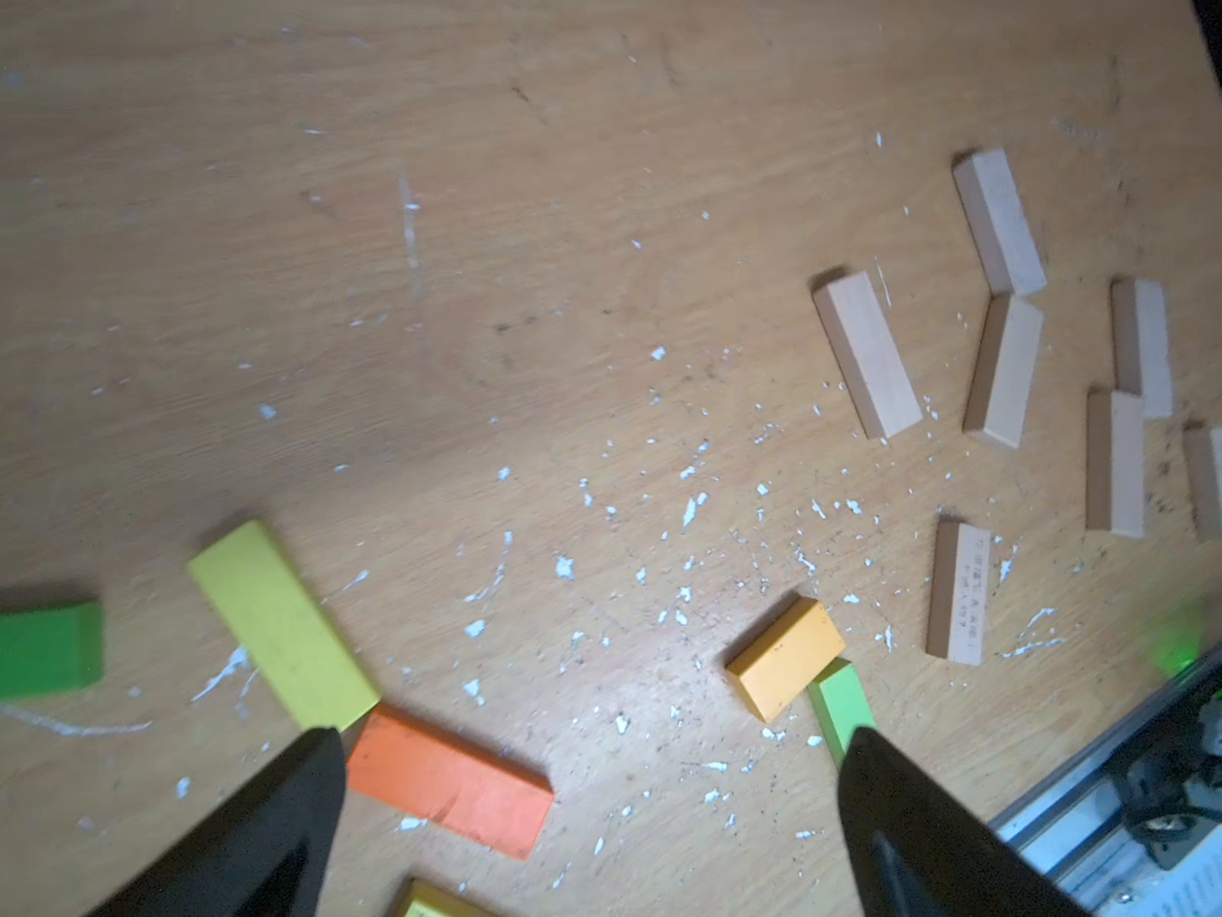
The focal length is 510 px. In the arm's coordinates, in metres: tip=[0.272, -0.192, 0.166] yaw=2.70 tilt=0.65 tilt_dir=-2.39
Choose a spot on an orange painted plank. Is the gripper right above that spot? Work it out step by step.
Orange painted plank: pixel (448, 782)
Going straight down, the gripper lands at: (490, 621)
Gap right in the picture ≈ -0.017 m
Gap up in the picture ≈ -0.061 m
Picture right, in the arm's axes = (cos(yaw), sin(yaw)) = (cos(2.70), sin(2.70)) = (-0.904, 0.427)
Picture up, in the arm's axes = (-sin(yaw), cos(yaw)) = (-0.427, -0.904)
Move = gap right · picture right + gap up · picture up = -0.017 · (-0.904, 0.427) + (-0.061) · (-0.427, -0.904) = (0.041, 0.048) m
Goal = tip + move = (0.272, -0.192) + (0.041, 0.048) = (0.313, -0.144) m
Length of the move = √(0.041² + 0.048²) = 0.063 m
Lined up (within 0.02 m)? 0.063 ≥ 0.02, so no
